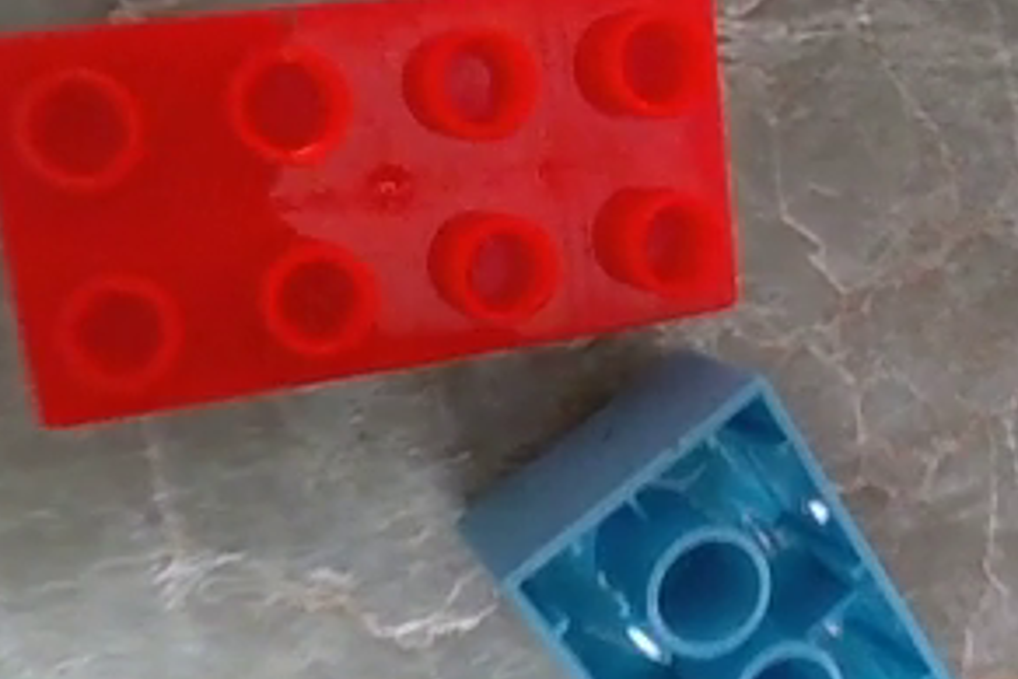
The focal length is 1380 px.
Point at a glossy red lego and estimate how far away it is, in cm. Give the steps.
Pixel: (257, 201)
Endpoints: (0, 233), (724, 161)
Span in pixels = √((724 - 0)² + (233 - 161)²) = 728 px
Physical span ≈ 6.2 cm
Depth = focal length × physical span / span in pixels = 1380 × 6.2 / 728 = 11.8 cm
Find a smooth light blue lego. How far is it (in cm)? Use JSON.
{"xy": [676, 544], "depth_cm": 13.1}
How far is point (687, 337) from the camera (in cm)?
15.2
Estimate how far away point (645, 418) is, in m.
0.139
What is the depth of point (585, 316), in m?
0.125
